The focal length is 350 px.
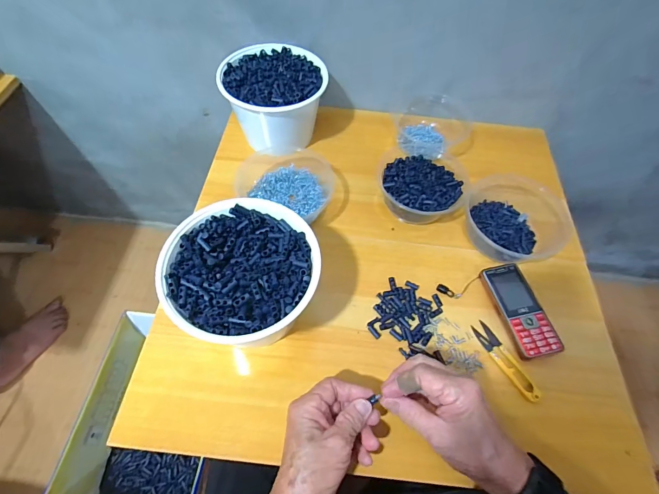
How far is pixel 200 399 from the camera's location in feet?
1.35

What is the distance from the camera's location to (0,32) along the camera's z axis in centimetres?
63.0

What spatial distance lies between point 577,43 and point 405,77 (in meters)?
0.27

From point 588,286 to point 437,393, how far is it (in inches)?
12.66

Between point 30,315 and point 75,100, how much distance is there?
606 millimetres

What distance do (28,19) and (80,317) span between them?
0.70m

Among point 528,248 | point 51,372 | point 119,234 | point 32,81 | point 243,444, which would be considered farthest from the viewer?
point 119,234

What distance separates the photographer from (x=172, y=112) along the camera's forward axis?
0.73 metres

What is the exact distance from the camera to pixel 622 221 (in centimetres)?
102.5

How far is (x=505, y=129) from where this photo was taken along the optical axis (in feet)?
2.08

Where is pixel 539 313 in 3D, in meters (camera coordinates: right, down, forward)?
(0.275, 0.087, 0.457)

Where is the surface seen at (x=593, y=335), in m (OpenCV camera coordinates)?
(0.357, 0.120, 0.472)

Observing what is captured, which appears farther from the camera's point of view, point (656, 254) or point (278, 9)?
point (656, 254)

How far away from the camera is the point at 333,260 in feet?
1.68

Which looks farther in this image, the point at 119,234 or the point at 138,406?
the point at 119,234

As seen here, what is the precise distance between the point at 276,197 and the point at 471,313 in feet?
1.09

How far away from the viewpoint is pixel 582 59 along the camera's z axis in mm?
592

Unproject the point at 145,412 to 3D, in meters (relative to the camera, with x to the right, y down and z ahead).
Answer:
(-0.210, 0.189, 0.398)

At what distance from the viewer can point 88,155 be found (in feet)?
2.88

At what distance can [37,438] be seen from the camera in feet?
2.69

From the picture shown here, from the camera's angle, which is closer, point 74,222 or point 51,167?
point 51,167

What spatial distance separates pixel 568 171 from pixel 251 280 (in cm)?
106.9

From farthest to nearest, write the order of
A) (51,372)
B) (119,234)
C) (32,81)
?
(119,234)
(51,372)
(32,81)
